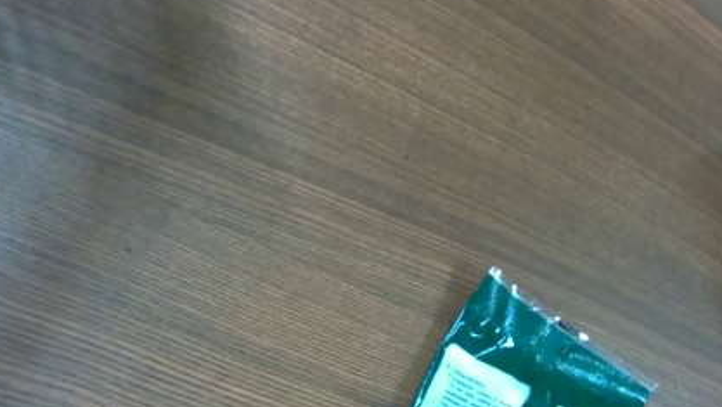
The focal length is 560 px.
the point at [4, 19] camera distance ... 0.26 meters
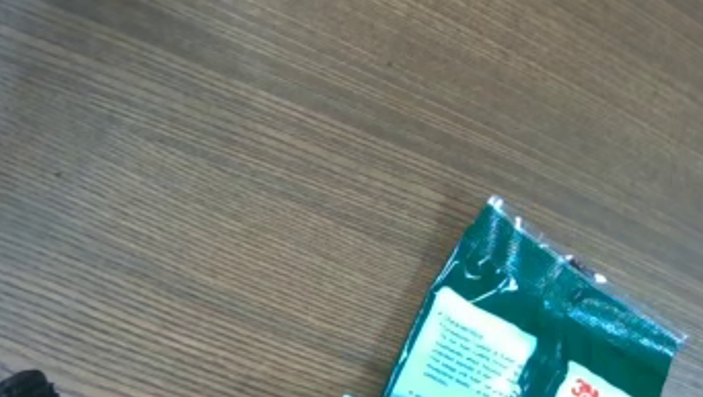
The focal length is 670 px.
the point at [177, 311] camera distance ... 0.26 meters
